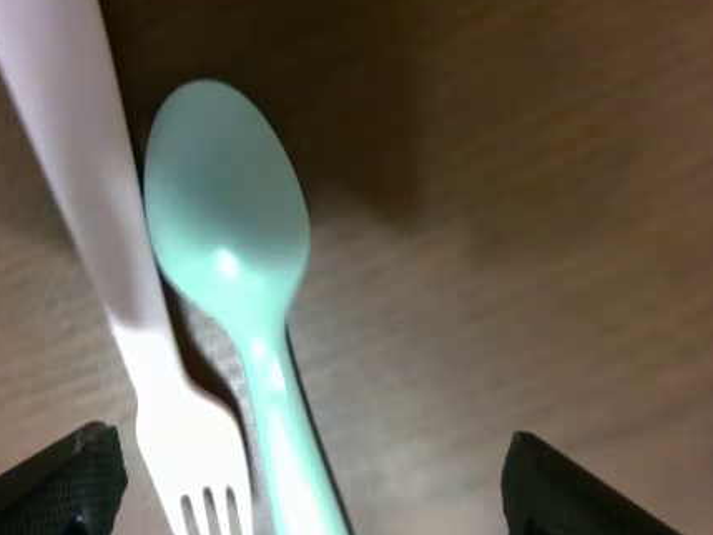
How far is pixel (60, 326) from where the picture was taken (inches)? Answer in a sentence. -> The distance between the camera and pixel (60, 326) comes out to 4.7 inches.
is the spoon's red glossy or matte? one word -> Mint
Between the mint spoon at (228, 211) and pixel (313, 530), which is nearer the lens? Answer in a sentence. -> Measured from the camera, the closer of pixel (313, 530) and the mint spoon at (228, 211) is the mint spoon at (228, 211).
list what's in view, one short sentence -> A fork, a spoon, a brown surface and two dark gripper tips.
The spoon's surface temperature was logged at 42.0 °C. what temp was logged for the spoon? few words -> 42.0 °C
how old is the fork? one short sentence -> I can't tell the fork's age from a photo.
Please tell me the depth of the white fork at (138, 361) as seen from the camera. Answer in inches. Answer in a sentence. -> From the lens, the white fork at (138, 361) is about 4.6 inches away.
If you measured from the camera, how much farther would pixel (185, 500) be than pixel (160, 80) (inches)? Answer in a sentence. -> The difference in camera distance, pixel (185, 500) minus pixel (160, 80), is 1.3 inches.
